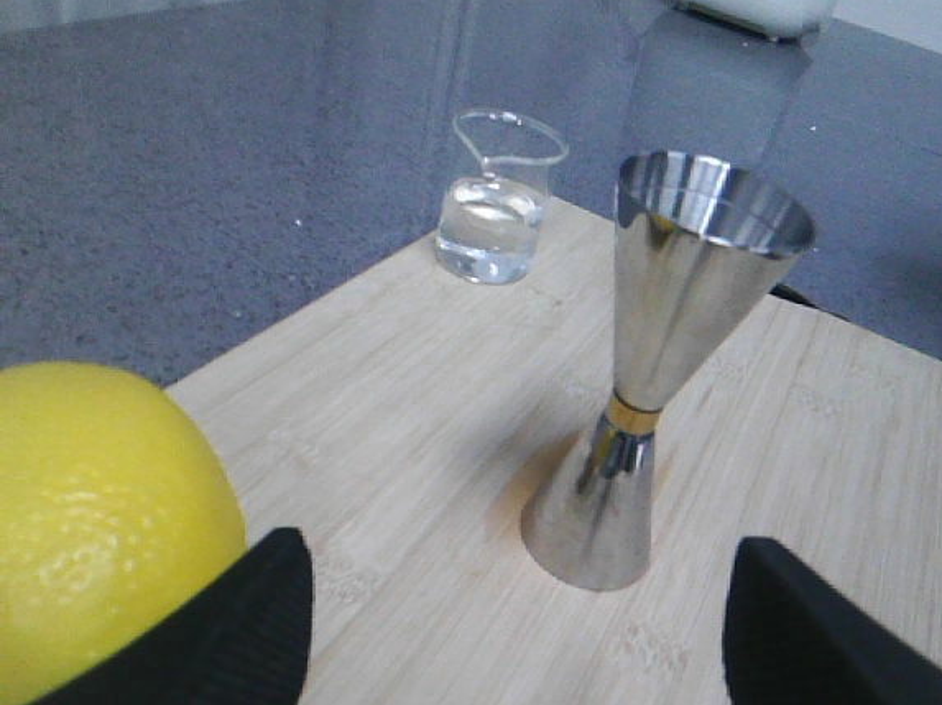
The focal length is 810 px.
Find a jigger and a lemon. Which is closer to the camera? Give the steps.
Jigger: pixel (658, 367), depth ~ 20.0 cm
Lemon: pixel (91, 523), depth ~ 15.0 cm
Compare the depths: 15.0 < 20.0
Closer: lemon
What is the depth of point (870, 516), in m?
0.293
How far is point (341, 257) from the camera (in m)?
0.386
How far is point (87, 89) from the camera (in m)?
0.464
